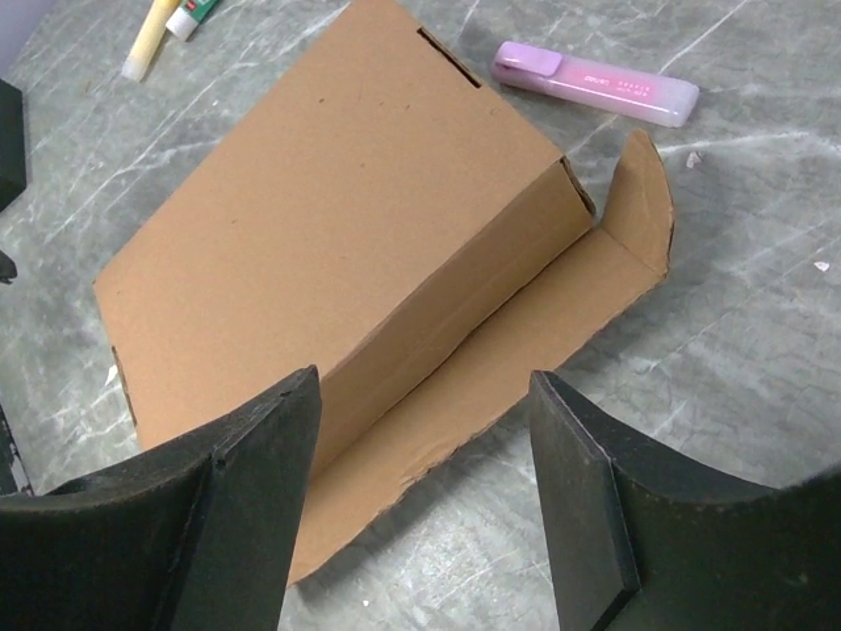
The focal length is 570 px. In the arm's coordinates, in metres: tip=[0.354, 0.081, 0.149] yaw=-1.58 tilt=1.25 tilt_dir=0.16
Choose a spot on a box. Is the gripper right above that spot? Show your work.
Box: at (372, 246)
Going straight down, the gripper lands at: (566, 441)
Offset right in the picture ≈ -0.070 m
Offset up in the picture ≈ 0.087 m
Picture right, in the arm's axes = (cos(yaw), sin(yaw)) = (cos(-1.58), sin(-1.58)) = (-0.009, -1.000)
Picture up, in the arm's axes = (-sin(yaw), cos(yaw)) = (1.000, -0.009)
Move = offset right · picture right + offset up · picture up = -0.070 · (-0.009, -1.000) + 0.087 · (1.000, -0.009) = (0.088, 0.069) m
Target = tip + move = (0.354, 0.081) + (0.088, 0.069) = (0.442, 0.150) m
Length of the move = √(0.088² + 0.069²) = 0.112 m
Lined up (within 0.02 m)? 0.112 ≥ 0.02, so no
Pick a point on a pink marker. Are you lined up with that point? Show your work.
Pink marker: at (651, 97)
Going straight down, the gripper lands at: (566, 441)
Offset right in the picture ≈ 0.060 m
Offset up in the picture ≈ 0.162 m
Picture right, in the arm's axes = (cos(yaw), sin(yaw)) = (cos(-1.58), sin(-1.58)) = (-0.009, -1.000)
Picture up, in the arm's axes = (-sin(yaw), cos(yaw)) = (1.000, -0.009)
Move = offset right · picture right + offset up · picture up = 0.060 · (-0.009, -1.000) + 0.162 · (1.000, -0.009) = (0.161, -0.061) m
Target = tip + move = (0.354, 0.081) + (0.161, -0.061) = (0.515, 0.020) m
Length of the move = √(0.161² + (-0.061)²) = 0.172 m
Lined up (within 0.02 m)? 0.172 ≥ 0.02, so no
